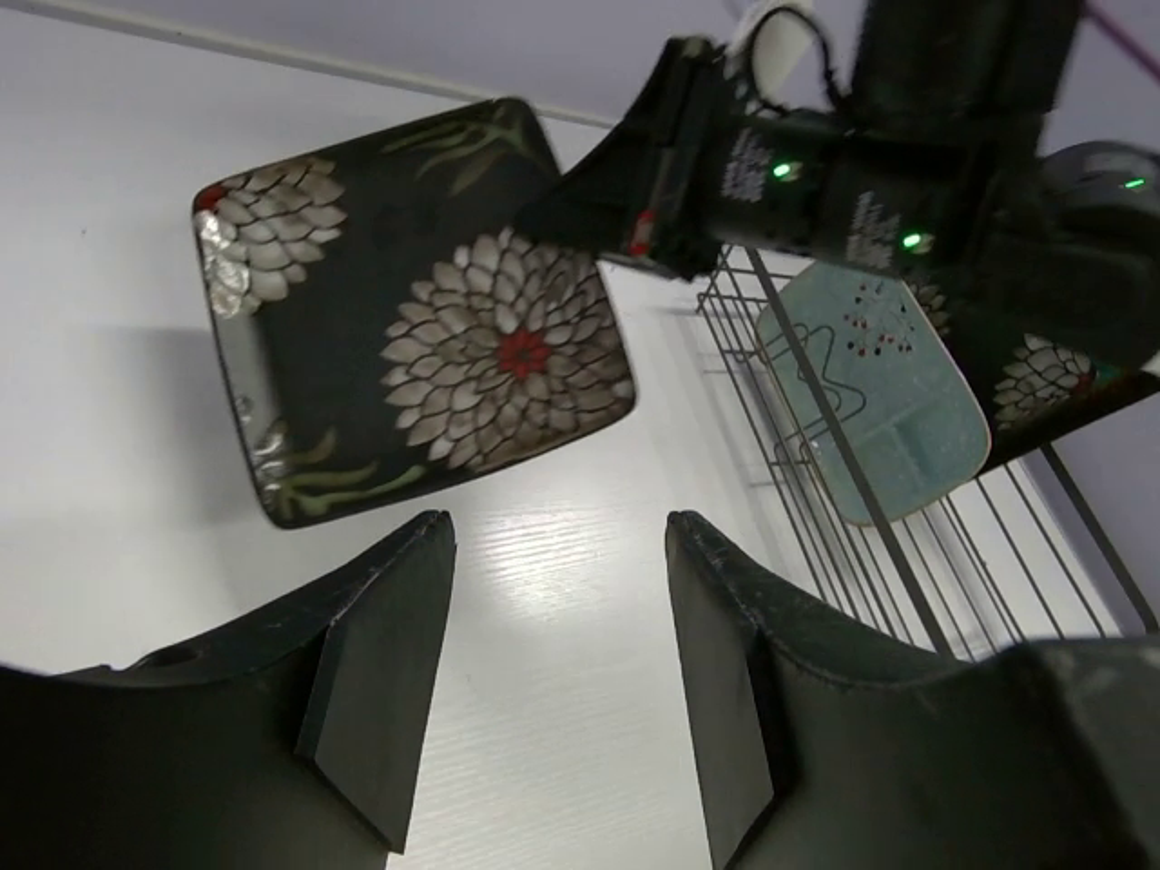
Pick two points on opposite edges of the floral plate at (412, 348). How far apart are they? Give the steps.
Actual size ~ 18.4 cm
Edges: (358, 140), (458, 481)
Apparent size = sqrt((458 - 358)**2 + (481 - 140)**2) = 355 px
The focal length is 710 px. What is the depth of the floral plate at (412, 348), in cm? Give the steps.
Depth = focal length * actual size / apparent size = 710 * 18.4 / 355 = 36.8 cm
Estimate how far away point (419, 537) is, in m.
0.124
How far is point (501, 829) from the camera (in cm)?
36.5
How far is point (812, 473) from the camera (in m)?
0.614
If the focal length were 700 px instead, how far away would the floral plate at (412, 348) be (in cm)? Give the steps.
Depth = focal length * actual size / apparent size = 700 * 18.4 / 355 = 36.3 cm
